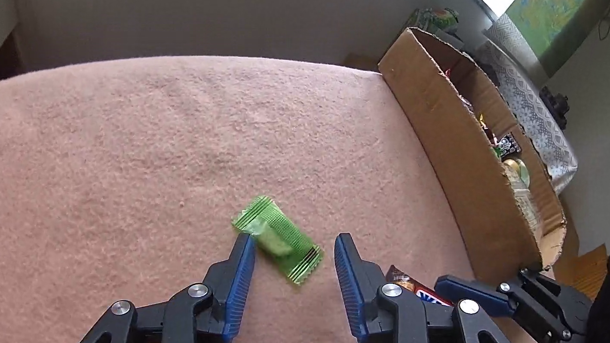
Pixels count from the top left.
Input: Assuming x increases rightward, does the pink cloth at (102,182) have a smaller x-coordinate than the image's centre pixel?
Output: Yes
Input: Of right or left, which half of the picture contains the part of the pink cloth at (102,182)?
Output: Left
